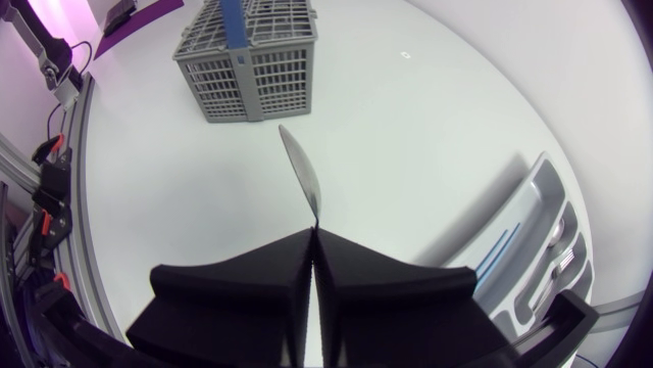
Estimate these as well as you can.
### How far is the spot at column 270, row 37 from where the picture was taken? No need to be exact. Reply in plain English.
Somewhere near 8 inches.

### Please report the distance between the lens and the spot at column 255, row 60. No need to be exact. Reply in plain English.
The depth is 8 inches.

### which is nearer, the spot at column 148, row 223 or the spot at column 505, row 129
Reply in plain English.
The spot at column 148, row 223 sits closer.

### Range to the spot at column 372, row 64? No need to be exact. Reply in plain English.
I'd say 14 inches.

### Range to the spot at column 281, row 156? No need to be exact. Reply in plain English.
The spot at column 281, row 156 sits about 11 inches away.

